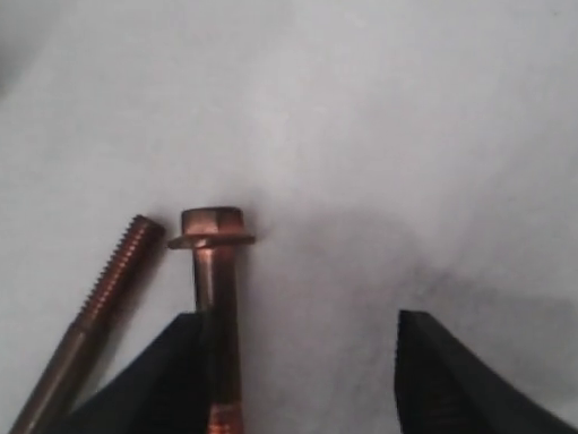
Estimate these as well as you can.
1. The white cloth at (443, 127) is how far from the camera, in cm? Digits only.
14.3
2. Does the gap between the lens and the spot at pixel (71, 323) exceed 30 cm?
No.
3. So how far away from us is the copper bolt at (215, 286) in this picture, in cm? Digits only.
12.8
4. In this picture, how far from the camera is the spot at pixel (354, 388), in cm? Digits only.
13.7
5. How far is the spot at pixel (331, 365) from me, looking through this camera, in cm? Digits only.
13.8
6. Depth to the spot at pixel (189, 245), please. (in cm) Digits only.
12.7
